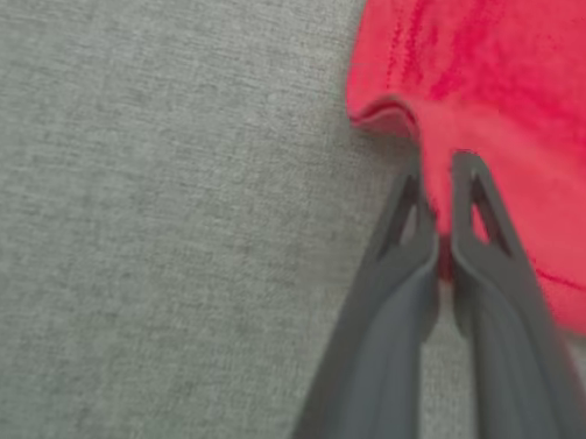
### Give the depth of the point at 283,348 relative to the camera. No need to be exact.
16 centimetres

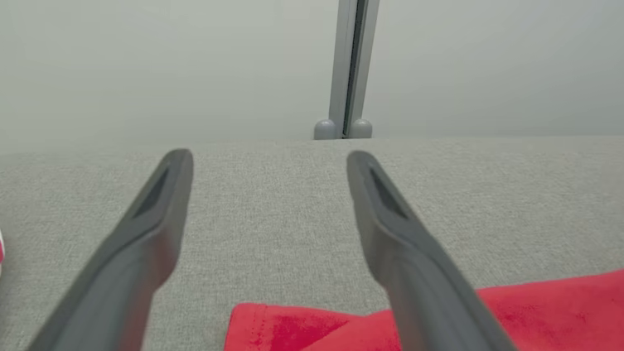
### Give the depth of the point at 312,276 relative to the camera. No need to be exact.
28 centimetres

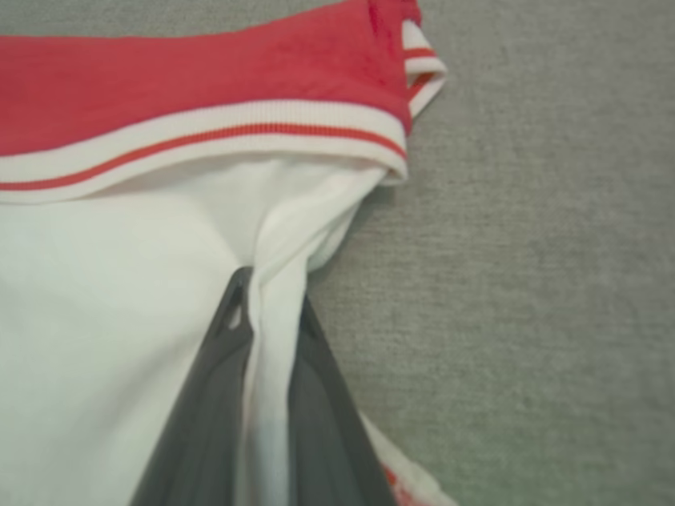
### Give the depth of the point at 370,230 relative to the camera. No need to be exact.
10 centimetres

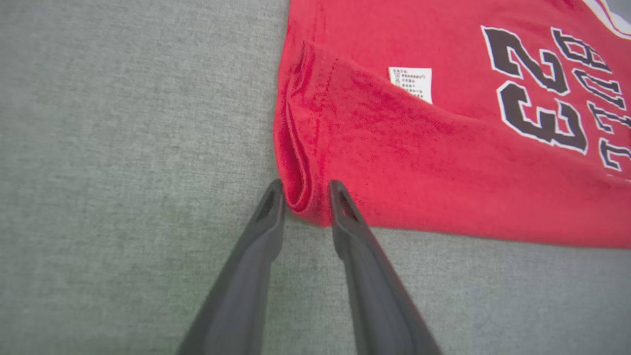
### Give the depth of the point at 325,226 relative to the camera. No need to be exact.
11 centimetres

